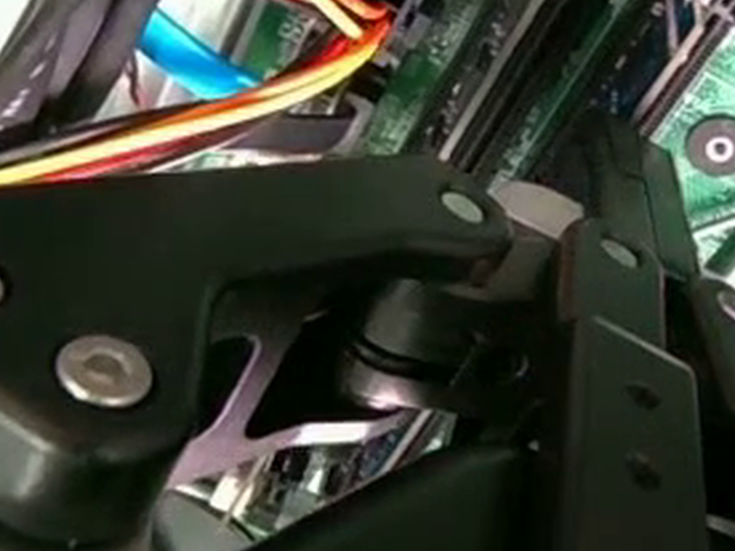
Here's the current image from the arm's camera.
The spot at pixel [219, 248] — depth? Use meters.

0.093 m.

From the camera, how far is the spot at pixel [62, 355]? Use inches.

3.0 in.

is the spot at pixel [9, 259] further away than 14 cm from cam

No.

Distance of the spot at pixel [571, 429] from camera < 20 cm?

Yes.

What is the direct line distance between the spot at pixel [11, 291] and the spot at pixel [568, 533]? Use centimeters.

4.3 cm.

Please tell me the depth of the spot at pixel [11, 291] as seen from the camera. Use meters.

0.080 m.

